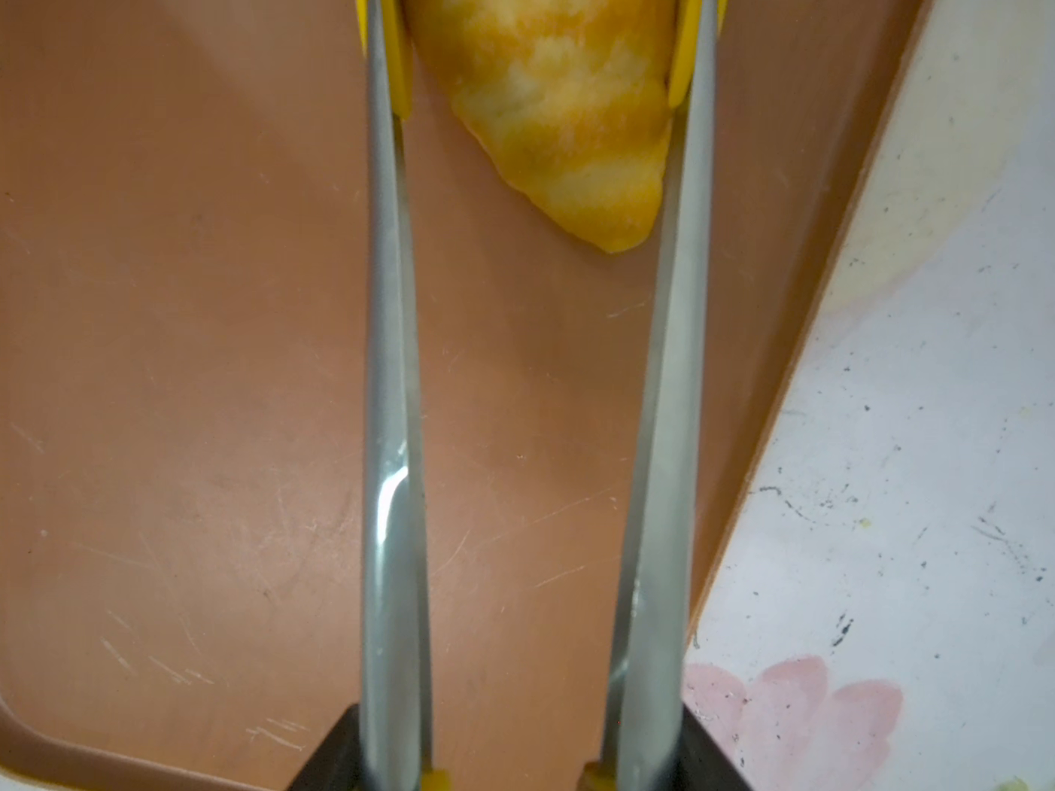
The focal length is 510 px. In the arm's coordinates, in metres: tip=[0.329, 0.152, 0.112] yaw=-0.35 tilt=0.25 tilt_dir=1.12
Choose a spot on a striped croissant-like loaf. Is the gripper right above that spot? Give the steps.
Striped croissant-like loaf: pixel (548, 71)
Where the gripper would land: (505, 530)
Offset right in the picture: about 0.007 m
Offset up in the picture: about 0.120 m
Picture right, in the arm's axes = (cos(yaw), sin(yaw)) = (cos(-0.35), sin(-0.35)) = (0.939, -0.343)
Picture up, in the arm's axes = (-sin(yaw), cos(yaw)) = (0.343, 0.939)
Move = offset right * picture right + offset up * picture up = 0.007 * (0.939, -0.343) + 0.120 * (0.343, 0.939) = (0.048, 0.110) m
New position = tip + move = (0.329, 0.152) + (0.048, 0.110) = (0.377, 0.262) m
Distance to move = sqrt(0.048^2 + 0.110^2) = 0.120 m
Lined up (within 0.02 m)? 0.120 >= 0.02, so no
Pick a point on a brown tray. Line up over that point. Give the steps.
Brown tray: pixel (141, 181)
Where the gripper would land: (505, 530)
Offset right in the picture: about -0.115 m
Offset up in the picture: about 0.109 m
Picture right, in the arm's axes = (cos(yaw), sin(yaw)) = (cos(-0.35), sin(-0.35)) = (0.939, -0.343)
Picture up, in the arm's axes = (-sin(yaw), cos(yaw)) = (0.343, 0.939)
Move = offset right * picture right + offset up * picture up = -0.115 * (0.939, -0.343) + 0.109 * (0.343, 0.939) = (-0.071, 0.142) m
New position = tip + move = (0.329, 0.152) + (-0.071, 0.142) = (0.258, 0.294) m
Distance to move = sqrt((-0.071)^2 + 0.142^2) = 0.159 m
Lined up already (within 0.02 m)? 0.159 >= 0.02, so no
